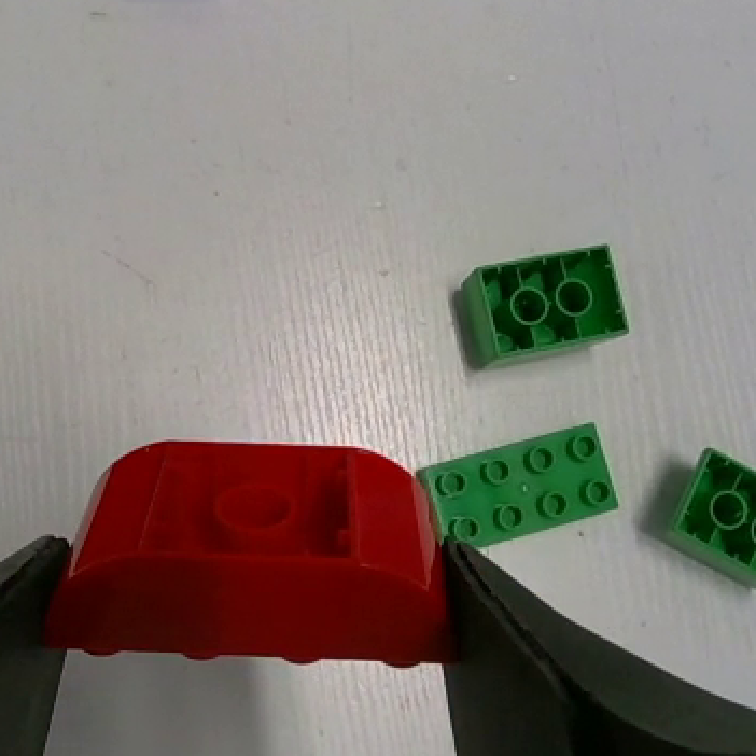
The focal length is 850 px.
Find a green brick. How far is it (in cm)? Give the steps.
Location: (509, 492)
Endpoints: (506, 447), (530, 532)
Apparent size = sqrt((530 - 506)^2 + (532 - 447)^2) = 88 px
Actual size ≈ 3.0 cm
Distance from the camera = focal length * actual size / apparent size = 850 * 3.0 / 88 = 29.0 cm
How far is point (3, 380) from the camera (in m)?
0.288
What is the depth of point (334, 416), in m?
0.296
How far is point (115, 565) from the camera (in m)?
0.121
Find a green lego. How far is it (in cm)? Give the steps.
Location: (556, 302)
Endpoints: (466, 319), (618, 290)
Apparent size = sqrt((618 - 466)^2 + (319 - 290)^2) = 155 px
Actual size ≈ 5.2 cm
Distance from the camera = focal length * actual size / apparent size = 850 * 5.2 / 155 = 28.5 cm
